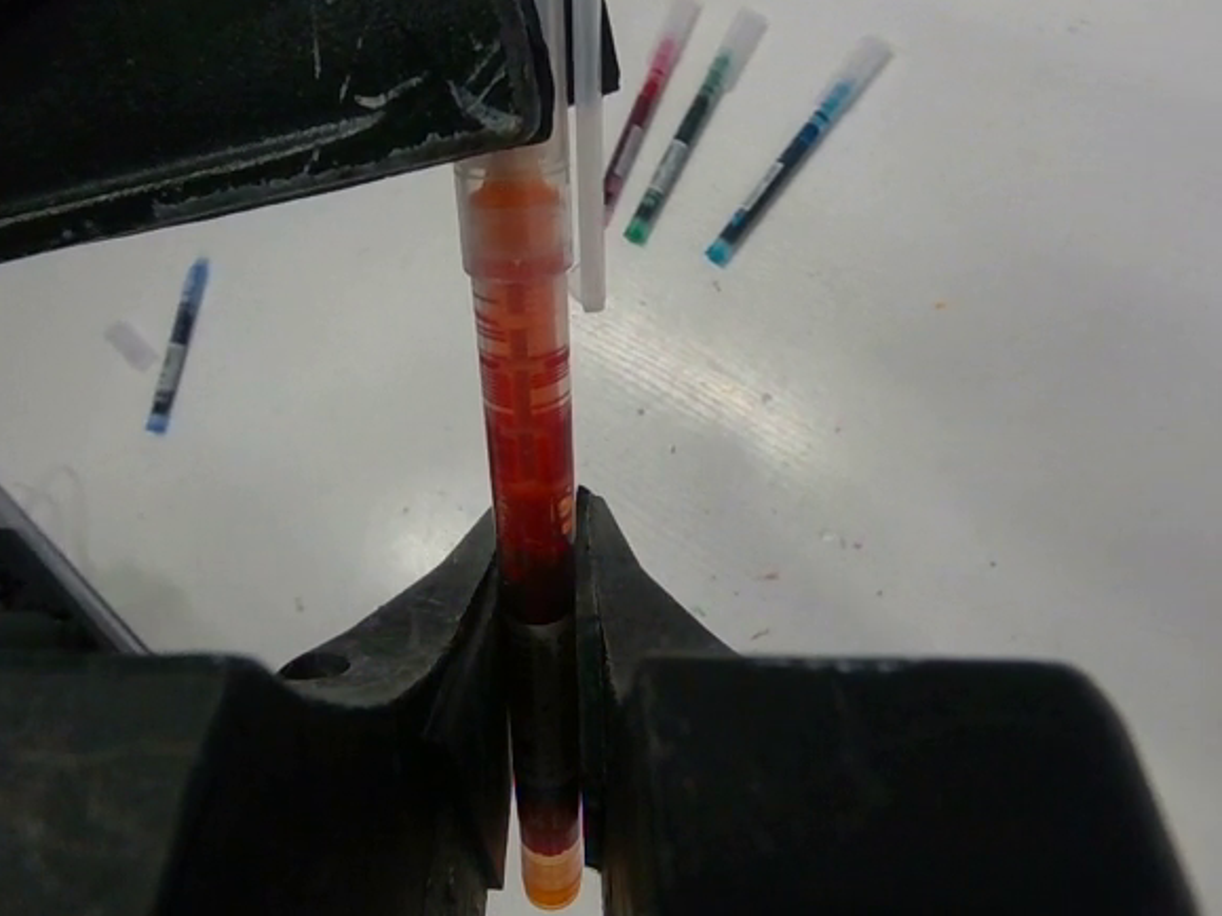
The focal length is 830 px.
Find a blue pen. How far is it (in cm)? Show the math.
Position in the image: (870, 55)
Edge pixels: (711, 257), (881, 42)
Size in the image = √((881 - 711)² + (257 - 42)²) = 274 px
True size ≈ 14.4 cm
Depth = focal length × true size / size in the image = 830 × 14.4 / 274 = 43.6 cm
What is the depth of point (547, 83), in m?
0.069
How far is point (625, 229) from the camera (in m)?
0.449
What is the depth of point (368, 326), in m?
0.494
